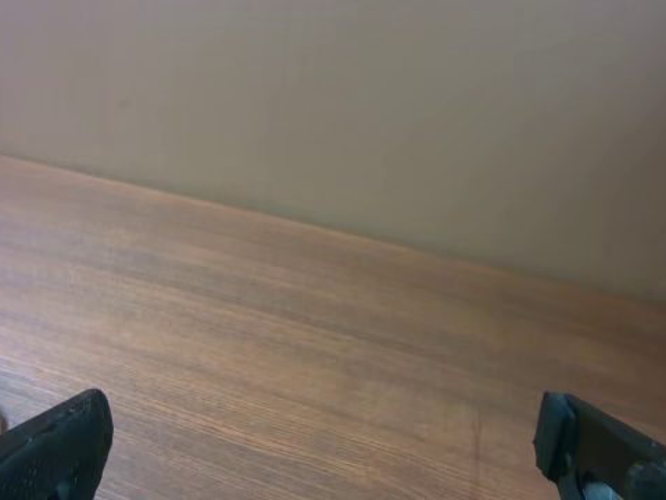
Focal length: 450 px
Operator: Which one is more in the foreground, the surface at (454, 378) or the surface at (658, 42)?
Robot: the surface at (454, 378)
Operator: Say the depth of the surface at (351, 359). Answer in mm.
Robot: approximately 401 mm
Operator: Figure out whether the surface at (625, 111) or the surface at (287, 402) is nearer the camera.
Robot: the surface at (287, 402)
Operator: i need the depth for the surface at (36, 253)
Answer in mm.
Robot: approximately 477 mm
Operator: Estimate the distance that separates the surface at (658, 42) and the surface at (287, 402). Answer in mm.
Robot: approximately 542 mm
